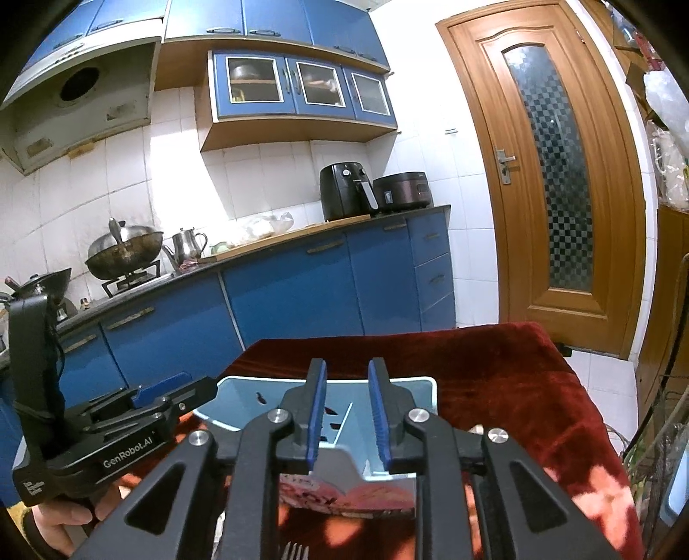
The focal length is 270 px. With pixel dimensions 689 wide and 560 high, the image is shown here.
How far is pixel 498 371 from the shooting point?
29.4cm

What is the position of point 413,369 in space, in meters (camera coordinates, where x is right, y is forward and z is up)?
(0.097, 0.361, -0.101)

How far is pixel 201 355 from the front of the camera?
65.7 cm

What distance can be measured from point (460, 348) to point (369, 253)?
2.315 ft

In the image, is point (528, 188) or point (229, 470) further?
point (528, 188)

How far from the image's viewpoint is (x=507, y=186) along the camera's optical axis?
3.465ft

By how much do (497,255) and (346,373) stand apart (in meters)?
1.228

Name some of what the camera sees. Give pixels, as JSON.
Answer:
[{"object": "fork", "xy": [295, 552]}]

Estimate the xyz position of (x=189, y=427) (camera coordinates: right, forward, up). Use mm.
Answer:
(-234, 312, -193)

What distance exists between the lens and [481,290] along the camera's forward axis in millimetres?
1396

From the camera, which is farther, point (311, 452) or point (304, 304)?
point (304, 304)

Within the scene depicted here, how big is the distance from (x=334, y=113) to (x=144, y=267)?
42.30 inches

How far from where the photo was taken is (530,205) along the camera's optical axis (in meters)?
1.006

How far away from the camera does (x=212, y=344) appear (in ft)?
2.225

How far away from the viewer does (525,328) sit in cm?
36.4

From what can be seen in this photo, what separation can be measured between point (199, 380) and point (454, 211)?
1.494 meters

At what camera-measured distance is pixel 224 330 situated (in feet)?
2.289

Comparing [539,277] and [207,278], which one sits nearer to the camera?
[207,278]
